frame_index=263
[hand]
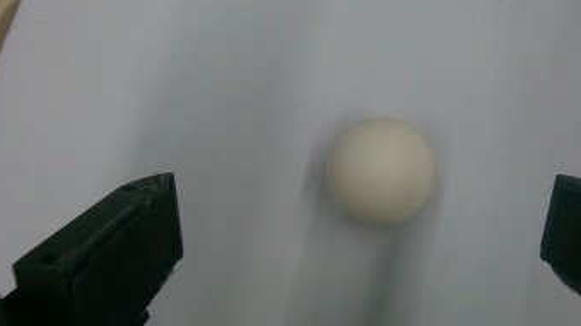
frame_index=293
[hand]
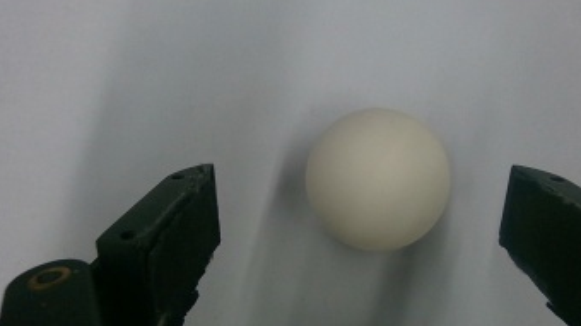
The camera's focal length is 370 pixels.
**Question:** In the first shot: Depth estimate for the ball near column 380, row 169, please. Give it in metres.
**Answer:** Roughly 0.124 m.

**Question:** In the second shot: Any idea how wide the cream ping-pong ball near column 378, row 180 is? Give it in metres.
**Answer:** That'd be about 0.037 m.

